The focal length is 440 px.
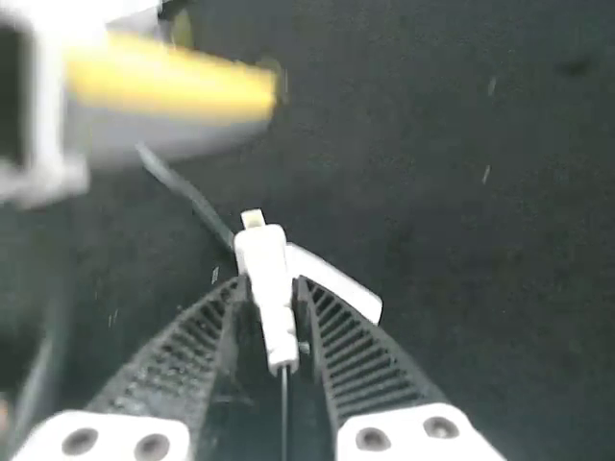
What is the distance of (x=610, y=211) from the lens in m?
0.205

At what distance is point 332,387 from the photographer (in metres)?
0.087

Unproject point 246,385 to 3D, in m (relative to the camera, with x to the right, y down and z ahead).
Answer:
(-0.021, 0.062, 0.168)

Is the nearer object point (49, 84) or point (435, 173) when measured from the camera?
point (49, 84)

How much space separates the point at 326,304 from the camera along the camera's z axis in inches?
4.72

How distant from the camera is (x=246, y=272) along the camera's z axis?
0.429 ft

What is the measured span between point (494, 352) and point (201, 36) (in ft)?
0.794

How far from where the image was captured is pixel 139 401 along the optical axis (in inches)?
3.19

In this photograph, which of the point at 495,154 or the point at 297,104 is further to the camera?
the point at 297,104

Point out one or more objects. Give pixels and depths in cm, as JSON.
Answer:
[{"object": "plug", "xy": [261, 252], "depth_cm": 13.2}]

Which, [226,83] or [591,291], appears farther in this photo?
[591,291]

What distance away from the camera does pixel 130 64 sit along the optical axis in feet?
0.442

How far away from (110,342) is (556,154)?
0.230m

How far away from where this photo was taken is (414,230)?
0.205 metres

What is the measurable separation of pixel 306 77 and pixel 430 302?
0.481 ft

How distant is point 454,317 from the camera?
18.5cm

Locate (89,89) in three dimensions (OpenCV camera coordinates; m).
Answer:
(-0.065, -0.041, 0.135)

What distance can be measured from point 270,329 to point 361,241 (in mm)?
91
